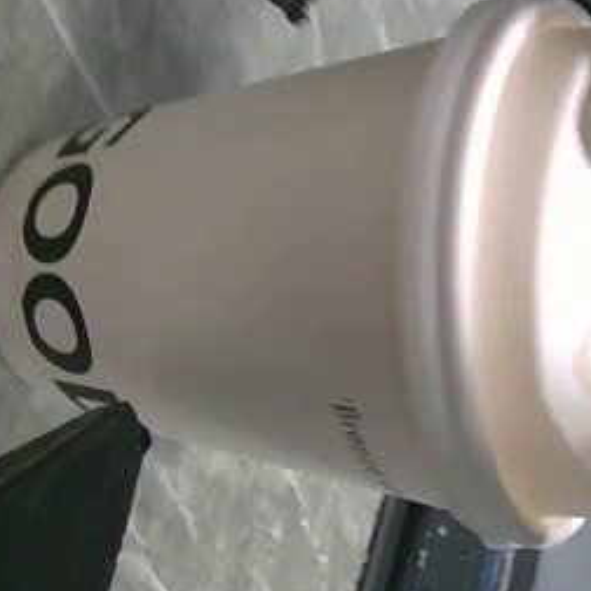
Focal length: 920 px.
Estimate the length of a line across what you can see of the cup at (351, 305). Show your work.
Real span ≈ 6.9 cm
Endpoints: (280, 81), (412, 497)
Span in pixels = √((412 − 280)² + (497 − 81)²) = 436 px
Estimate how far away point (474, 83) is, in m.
0.119
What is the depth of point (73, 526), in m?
0.123
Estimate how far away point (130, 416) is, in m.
0.147
